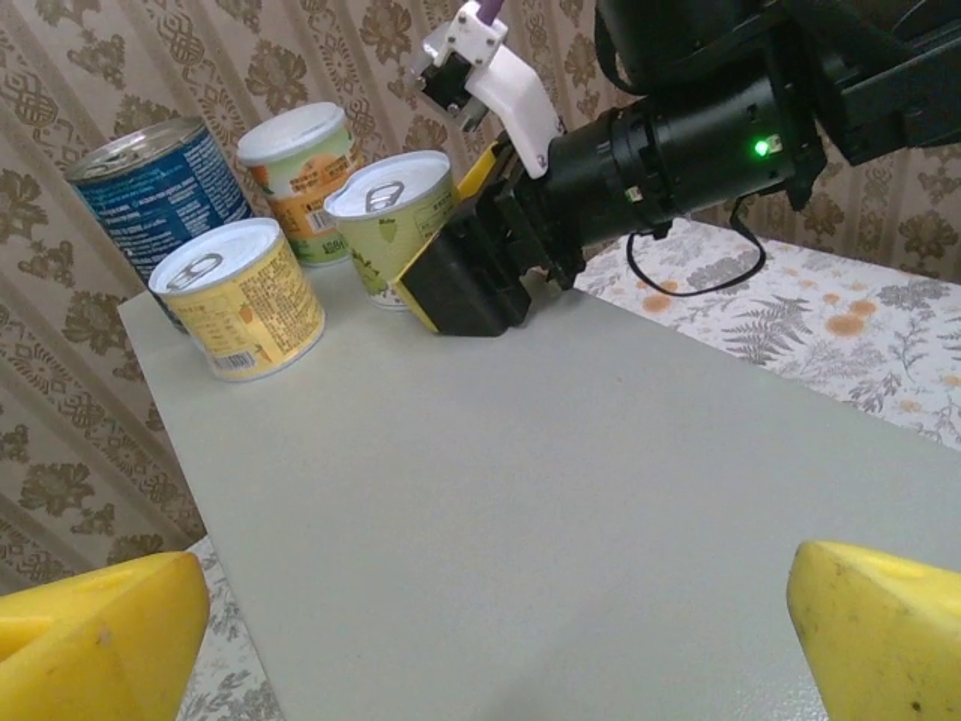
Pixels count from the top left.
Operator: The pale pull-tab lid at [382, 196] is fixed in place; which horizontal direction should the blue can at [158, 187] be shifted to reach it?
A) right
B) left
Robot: A
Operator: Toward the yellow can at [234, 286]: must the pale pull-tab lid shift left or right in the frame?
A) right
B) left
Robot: B
